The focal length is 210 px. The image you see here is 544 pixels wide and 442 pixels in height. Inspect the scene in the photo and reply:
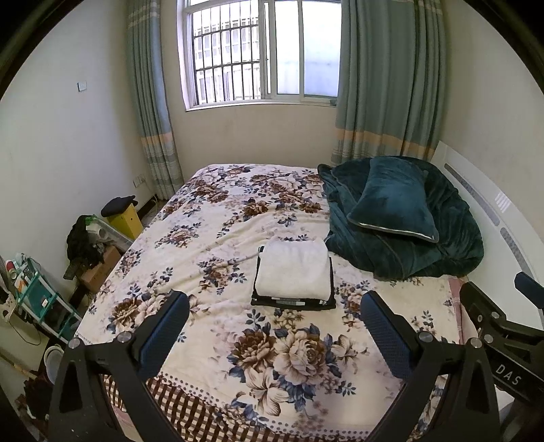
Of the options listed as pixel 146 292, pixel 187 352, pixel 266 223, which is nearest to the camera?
pixel 187 352

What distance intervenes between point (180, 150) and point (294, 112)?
1.281 meters

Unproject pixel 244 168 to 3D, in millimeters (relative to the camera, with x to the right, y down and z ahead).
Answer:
(-219, -421, 1619)

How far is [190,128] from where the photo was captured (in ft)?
6.141

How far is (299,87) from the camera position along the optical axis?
1504 mm

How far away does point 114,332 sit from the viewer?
1.900ft

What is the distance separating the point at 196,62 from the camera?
5.196 ft

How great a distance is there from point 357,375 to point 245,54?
2.350 metres

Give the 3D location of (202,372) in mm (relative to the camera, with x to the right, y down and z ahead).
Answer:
(-222, 476, 504)

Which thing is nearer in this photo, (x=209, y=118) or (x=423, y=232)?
(x=423, y=232)

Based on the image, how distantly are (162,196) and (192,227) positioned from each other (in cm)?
147.8

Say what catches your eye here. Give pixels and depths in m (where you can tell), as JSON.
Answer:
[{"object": "floral bed", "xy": [217, 245], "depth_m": 0.968}, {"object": "folded white garment", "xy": [294, 269], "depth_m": 0.699}, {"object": "dark teal blanket", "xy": [425, 245], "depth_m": 0.706}, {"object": "teal rack", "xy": [40, 299]}, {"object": "yellow bin", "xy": [124, 221], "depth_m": 1.501}, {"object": "teal pillow", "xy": [394, 201], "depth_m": 0.795}]

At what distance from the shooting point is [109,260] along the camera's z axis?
4.277 ft

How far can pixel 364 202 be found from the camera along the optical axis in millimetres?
869

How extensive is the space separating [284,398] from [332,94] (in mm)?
1994

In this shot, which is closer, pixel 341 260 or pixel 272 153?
pixel 341 260

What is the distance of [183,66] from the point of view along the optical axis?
4.867 feet

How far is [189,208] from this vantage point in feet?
4.075
